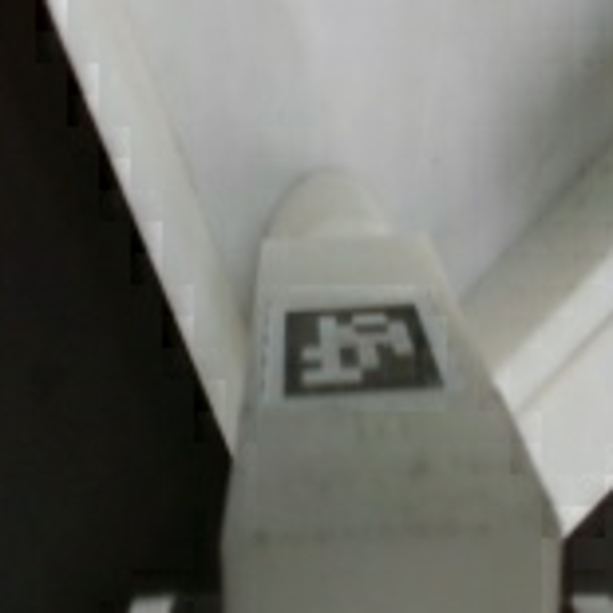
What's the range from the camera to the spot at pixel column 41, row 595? About 6.2 inches.
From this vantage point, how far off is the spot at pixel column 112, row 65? About 4.4 inches.
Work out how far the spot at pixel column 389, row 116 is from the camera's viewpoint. About 5.6 inches.
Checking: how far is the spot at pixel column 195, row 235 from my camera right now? About 5.0 inches.
